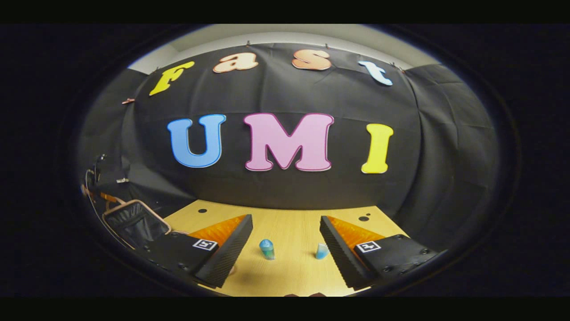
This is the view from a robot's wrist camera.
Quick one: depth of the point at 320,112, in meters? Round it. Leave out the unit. 0.53
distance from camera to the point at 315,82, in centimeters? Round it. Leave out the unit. 48
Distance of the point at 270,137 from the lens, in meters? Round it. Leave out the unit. 0.56
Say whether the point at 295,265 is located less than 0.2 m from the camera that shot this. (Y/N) N
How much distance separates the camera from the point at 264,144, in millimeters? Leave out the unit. 578
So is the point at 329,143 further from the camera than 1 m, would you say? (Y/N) N
